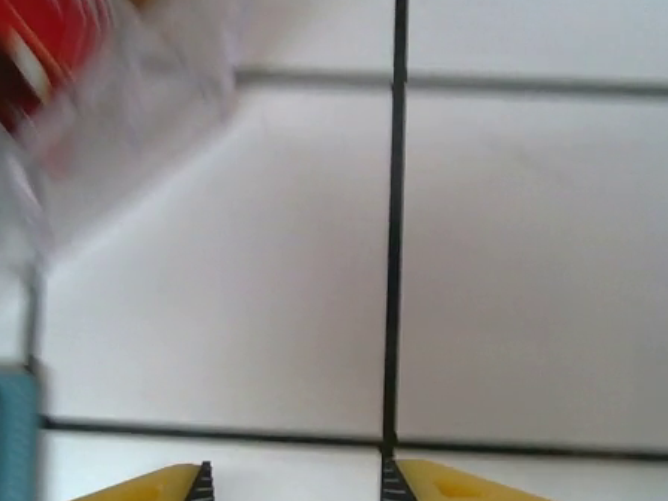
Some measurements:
**Question:** Straight-line distance, the surface at (397, 84) to the surface at (500, 403)?
**Answer:** 9.2 centimeters.

**Question:** Report the depth value at the surface at (397, 84).
**Answer:** 17.0 centimeters.

**Question:** What is the depth value of the surface at (556, 419)?
**Answer:** 16.0 centimeters.

**Question:** Is the surface at (369, 483) out past 30 centimeters from the camera? Return a boolean.
**Answer:** False

**Question:** Depth estimate for the surface at (500, 403), please.
**Answer:** 15.9 centimeters.

